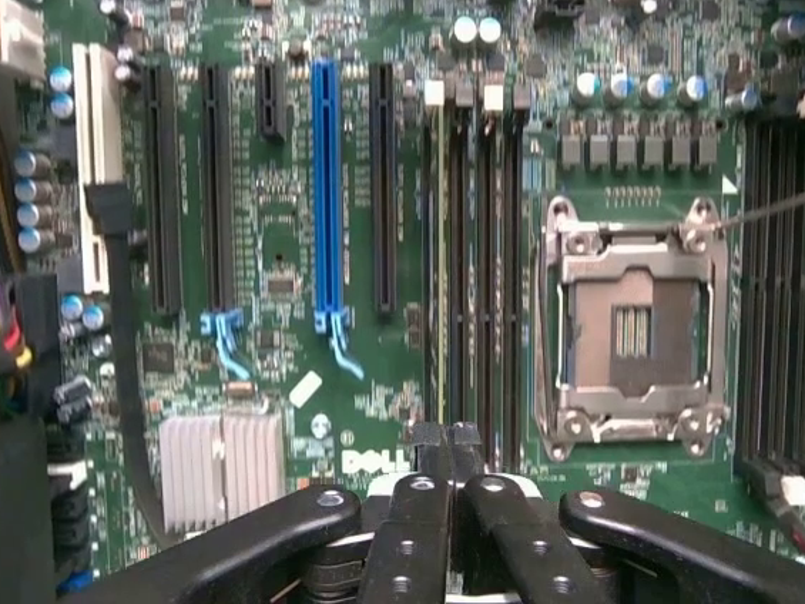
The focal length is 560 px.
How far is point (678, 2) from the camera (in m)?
0.212
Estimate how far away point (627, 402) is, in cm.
21.8
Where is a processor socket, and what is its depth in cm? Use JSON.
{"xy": [637, 291], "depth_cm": 21.6}
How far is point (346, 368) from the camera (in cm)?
21.8
